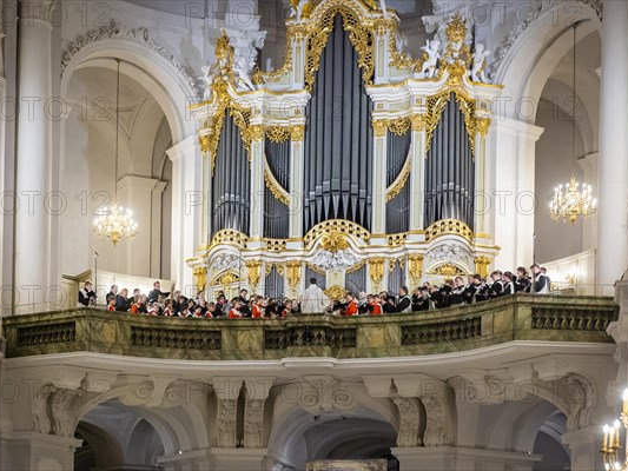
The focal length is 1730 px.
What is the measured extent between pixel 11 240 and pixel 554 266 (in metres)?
9.67

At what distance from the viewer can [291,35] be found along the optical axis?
33.1 meters

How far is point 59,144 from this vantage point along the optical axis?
31.6m

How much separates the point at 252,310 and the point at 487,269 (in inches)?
178

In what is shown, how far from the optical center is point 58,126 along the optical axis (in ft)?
103

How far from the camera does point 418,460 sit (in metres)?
30.0

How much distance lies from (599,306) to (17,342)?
976 cm

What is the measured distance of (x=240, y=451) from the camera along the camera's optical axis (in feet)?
101

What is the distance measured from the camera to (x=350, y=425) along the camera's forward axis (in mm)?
35257

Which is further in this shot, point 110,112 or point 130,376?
point 110,112

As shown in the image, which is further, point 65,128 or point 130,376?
point 65,128

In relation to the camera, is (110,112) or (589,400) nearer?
(589,400)

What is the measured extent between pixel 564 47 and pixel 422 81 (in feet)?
9.00

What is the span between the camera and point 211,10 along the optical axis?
1352 inches

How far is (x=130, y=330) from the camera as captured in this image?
2923 cm

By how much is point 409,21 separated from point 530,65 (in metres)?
3.17

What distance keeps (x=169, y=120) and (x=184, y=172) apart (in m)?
1.19

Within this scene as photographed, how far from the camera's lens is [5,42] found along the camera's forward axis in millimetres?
30755

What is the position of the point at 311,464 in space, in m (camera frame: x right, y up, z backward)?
(-0.04, -4.37, -33.00)

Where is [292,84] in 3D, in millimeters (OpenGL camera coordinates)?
(-403, 2878, -32904)

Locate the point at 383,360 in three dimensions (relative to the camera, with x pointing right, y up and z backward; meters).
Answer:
(1.17, -2.11, -29.07)
